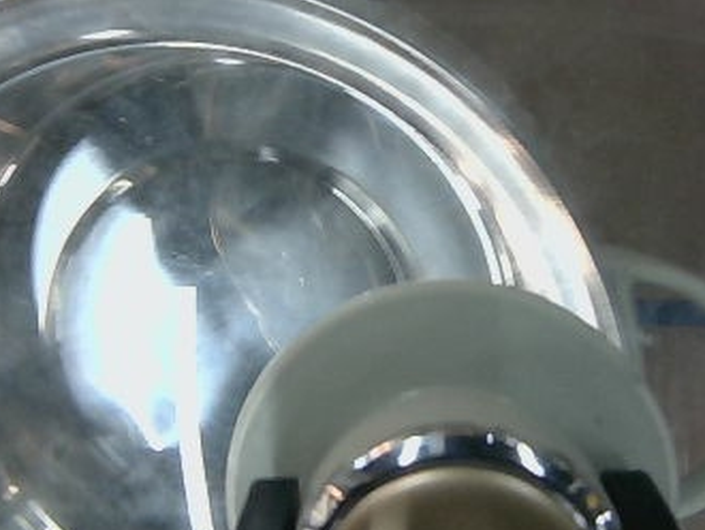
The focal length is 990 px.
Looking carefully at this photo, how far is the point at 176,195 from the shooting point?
0.266 m

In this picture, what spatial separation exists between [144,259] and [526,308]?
135 mm

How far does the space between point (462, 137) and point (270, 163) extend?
0.054m

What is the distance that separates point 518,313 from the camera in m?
0.162

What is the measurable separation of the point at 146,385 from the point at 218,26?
0.097m

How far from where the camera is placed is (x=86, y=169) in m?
0.248

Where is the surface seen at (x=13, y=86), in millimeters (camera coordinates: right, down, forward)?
(-75, -40, 219)

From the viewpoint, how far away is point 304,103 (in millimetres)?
255

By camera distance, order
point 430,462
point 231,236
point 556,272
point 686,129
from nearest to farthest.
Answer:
point 430,462
point 556,272
point 231,236
point 686,129

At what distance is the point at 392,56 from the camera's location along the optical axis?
241 millimetres

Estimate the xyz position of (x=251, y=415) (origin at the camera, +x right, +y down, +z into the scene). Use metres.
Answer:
(-0.017, 0.025, 0.168)

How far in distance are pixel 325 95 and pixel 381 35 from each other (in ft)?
0.077

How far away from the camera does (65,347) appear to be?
0.835 feet

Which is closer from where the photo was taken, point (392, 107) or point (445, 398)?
point (445, 398)

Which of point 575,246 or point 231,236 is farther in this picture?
point 231,236

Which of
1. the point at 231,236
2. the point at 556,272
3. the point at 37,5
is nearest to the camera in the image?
the point at 37,5

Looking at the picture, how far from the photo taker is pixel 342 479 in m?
0.140

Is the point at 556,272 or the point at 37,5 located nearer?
the point at 37,5

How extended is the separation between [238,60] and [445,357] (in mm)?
114

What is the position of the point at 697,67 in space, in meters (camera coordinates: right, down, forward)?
(0.120, -0.068, 0.334)

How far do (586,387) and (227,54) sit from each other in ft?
0.417

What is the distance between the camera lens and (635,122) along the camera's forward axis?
13.91 inches

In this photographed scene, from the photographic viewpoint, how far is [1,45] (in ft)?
0.689
